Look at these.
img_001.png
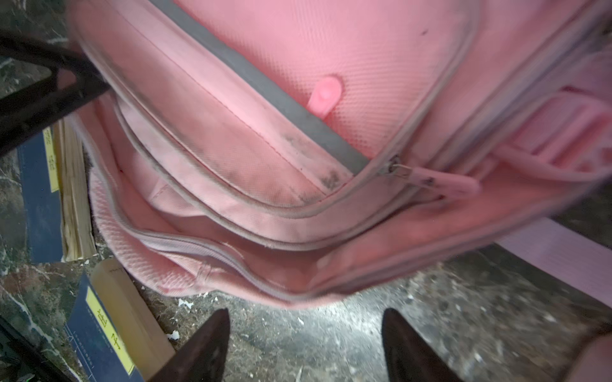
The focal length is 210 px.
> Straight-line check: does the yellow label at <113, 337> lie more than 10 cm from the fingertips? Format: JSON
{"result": true}
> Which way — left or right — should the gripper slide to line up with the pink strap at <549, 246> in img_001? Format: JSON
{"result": "right"}
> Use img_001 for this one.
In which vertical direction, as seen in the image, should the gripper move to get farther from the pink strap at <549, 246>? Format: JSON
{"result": "down"}
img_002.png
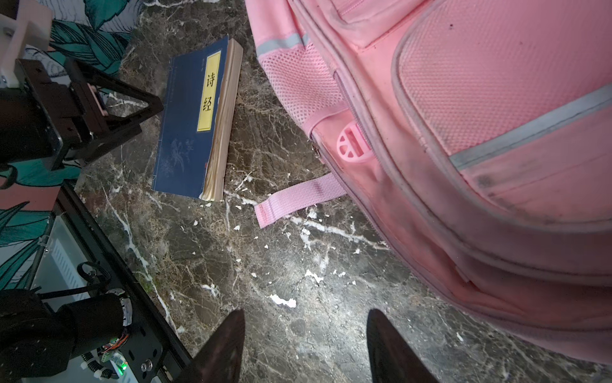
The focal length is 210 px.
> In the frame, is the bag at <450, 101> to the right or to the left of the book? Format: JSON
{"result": "right"}
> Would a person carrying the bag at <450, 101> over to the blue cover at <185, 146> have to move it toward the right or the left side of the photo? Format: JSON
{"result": "left"}
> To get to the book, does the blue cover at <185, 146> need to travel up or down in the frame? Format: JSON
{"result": "up"}
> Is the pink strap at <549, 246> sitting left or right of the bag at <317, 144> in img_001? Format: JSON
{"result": "right"}
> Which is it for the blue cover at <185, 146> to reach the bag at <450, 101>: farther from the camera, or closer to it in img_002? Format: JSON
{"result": "closer"}
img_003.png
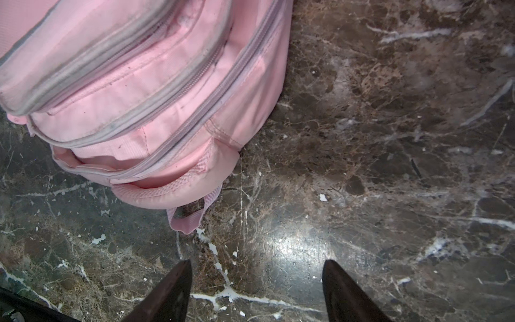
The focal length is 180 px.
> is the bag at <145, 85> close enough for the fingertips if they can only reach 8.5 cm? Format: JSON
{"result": false}
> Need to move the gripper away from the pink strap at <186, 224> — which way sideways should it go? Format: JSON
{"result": "right"}
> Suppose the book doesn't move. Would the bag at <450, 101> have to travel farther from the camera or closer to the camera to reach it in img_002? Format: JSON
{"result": "farther"}
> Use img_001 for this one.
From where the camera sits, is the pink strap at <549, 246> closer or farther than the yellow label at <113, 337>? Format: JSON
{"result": "closer"}
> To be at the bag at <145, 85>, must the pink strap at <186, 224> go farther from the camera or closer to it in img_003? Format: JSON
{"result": "closer"}
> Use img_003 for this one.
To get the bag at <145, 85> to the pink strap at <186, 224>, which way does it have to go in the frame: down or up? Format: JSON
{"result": "down"}
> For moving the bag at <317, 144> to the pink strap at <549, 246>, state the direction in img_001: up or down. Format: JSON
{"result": "down"}
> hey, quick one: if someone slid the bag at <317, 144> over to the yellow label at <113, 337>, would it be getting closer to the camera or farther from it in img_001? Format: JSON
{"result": "farther"}
